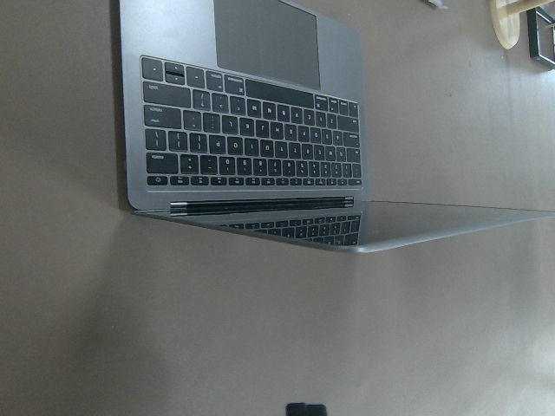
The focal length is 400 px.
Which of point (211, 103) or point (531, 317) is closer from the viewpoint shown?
point (211, 103)

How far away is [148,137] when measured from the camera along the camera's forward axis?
1.029ft

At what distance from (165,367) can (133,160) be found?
0.166m

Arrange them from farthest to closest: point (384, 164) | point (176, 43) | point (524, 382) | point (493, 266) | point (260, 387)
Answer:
point (524, 382), point (493, 266), point (384, 164), point (260, 387), point (176, 43)

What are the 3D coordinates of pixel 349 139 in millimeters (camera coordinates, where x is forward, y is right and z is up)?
(481, 85, 85)

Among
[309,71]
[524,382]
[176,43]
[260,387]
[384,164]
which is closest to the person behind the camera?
[176,43]

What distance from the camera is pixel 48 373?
10.62 inches

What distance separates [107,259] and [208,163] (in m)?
0.113

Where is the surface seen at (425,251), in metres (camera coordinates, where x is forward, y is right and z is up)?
(0.612, 0.224, -0.063)

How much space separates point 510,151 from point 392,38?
0.466m

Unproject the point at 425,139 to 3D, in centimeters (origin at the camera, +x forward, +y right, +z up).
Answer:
(62.4, 22.8, 10.9)

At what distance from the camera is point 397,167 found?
568 mm

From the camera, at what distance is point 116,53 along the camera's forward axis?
12.09 inches

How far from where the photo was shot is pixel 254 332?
1.272ft

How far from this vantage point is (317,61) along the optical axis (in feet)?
1.474

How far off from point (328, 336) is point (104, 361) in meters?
0.248

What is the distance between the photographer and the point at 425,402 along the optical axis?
0.597 m

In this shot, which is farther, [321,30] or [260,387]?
[321,30]

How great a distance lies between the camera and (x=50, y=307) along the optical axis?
27.2cm

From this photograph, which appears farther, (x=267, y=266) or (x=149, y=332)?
(x=267, y=266)

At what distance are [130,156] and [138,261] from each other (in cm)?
8.1

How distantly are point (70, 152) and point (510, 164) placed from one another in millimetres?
871

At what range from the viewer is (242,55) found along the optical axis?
0.378 m
